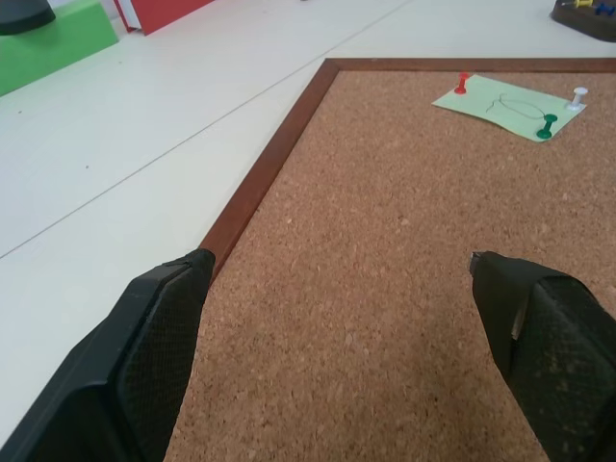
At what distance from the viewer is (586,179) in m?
0.187

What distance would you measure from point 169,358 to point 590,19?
39.5cm

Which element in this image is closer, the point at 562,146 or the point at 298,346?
the point at 298,346

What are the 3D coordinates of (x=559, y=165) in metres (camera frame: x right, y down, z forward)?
(0.132, -0.036, 0.197)

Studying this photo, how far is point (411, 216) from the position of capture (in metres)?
0.188

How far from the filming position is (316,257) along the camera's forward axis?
0.591 feet

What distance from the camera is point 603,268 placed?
15.2 centimetres

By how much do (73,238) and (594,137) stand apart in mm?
311

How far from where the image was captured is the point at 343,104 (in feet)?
0.896

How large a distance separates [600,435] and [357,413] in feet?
0.283

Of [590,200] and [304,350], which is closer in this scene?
[304,350]

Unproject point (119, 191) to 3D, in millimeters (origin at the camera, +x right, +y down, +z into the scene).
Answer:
(-130, -29, 263)

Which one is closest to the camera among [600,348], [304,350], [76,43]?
[600,348]

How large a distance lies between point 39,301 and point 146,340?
7.33 inches

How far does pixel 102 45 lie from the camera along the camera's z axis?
0.473 metres

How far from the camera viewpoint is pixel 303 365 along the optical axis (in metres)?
0.146

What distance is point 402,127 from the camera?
24.3 centimetres

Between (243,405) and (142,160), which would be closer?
(243,405)

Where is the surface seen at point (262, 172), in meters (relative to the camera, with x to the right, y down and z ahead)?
(-0.027, -0.037, 0.230)

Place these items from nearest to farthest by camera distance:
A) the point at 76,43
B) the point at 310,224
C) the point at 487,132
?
1. the point at 310,224
2. the point at 487,132
3. the point at 76,43

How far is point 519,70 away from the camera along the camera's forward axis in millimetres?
267

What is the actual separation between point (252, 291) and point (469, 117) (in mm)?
174

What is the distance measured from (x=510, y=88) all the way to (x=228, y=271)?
0.222 metres
